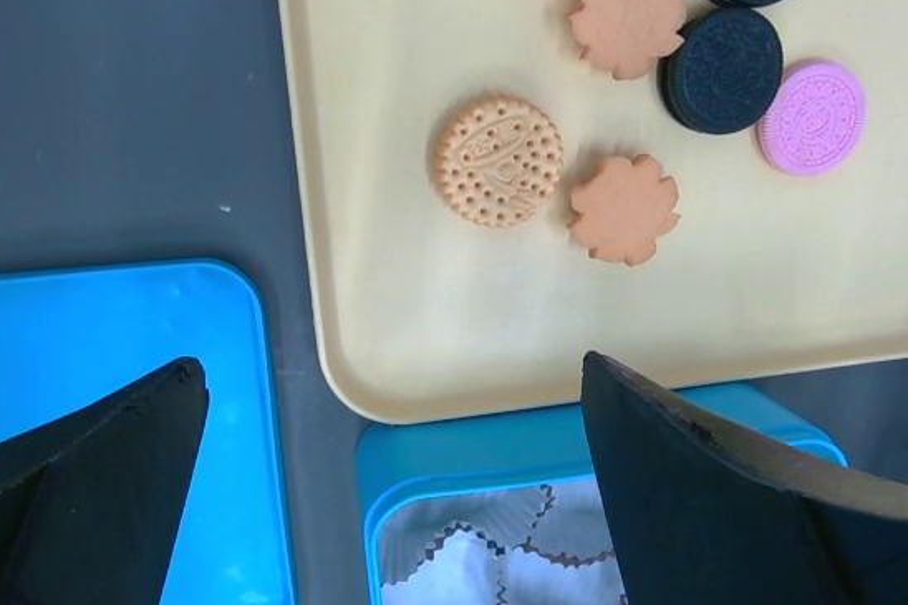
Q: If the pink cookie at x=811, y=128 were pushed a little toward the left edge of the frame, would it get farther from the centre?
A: no
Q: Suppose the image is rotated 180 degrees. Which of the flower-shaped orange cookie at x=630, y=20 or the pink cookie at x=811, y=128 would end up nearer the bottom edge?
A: the flower-shaped orange cookie
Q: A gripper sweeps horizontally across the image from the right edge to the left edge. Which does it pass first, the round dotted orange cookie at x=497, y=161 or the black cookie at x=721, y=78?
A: the black cookie
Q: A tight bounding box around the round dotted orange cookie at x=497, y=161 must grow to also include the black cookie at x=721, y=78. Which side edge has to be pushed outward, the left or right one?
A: right
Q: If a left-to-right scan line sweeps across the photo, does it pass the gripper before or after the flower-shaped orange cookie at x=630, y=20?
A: before
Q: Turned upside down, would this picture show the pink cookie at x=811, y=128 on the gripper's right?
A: no
